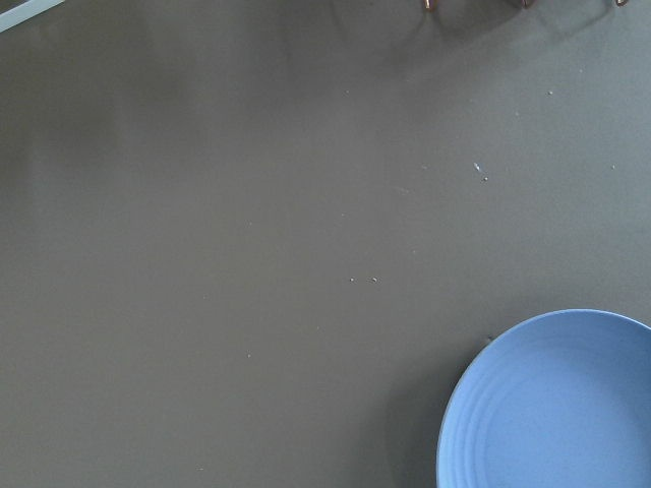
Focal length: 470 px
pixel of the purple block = No purple block visible.
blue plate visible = Yes.
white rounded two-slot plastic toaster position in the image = Not in the image.
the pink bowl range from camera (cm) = Pink bowl not found.
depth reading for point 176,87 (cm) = 37.5
